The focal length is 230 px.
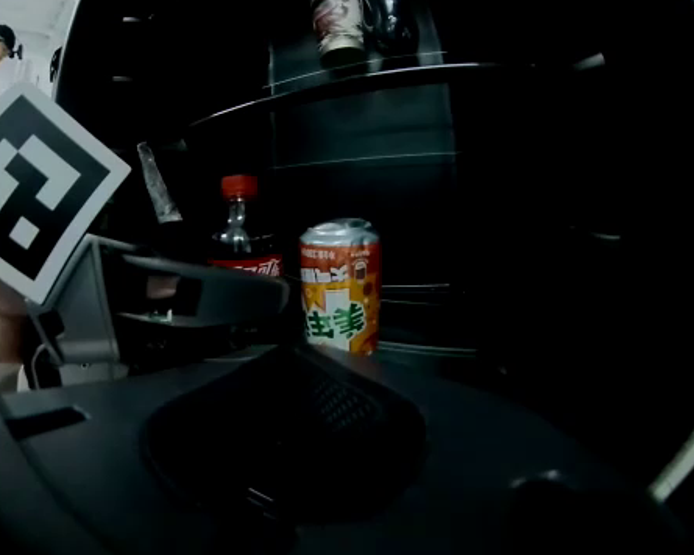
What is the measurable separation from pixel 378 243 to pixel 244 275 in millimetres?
100

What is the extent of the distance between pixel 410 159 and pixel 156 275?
0.323 metres

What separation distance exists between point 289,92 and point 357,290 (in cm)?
13.6

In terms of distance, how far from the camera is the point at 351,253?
163 mm

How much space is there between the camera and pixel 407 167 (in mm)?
306

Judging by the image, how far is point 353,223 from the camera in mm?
176

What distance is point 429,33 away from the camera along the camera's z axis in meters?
0.220

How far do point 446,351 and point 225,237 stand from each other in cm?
23.5

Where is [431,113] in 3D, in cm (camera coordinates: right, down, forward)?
(12.5, -21.7, 27.2)

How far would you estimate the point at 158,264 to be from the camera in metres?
0.087

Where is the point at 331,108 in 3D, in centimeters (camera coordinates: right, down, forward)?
(-1.5, -25.2, 29.7)

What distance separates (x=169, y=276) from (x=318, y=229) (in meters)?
0.107

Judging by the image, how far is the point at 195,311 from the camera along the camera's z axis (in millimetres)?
107

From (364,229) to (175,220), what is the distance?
167mm

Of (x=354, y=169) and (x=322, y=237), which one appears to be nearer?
(x=322, y=237)

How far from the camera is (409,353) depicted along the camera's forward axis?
0.813 feet

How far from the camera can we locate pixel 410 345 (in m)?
0.259

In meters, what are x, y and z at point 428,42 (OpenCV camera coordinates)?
(0.130, -0.310, 0.226)

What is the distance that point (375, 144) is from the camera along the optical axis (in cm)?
30.4

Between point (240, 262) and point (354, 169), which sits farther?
point (354, 169)
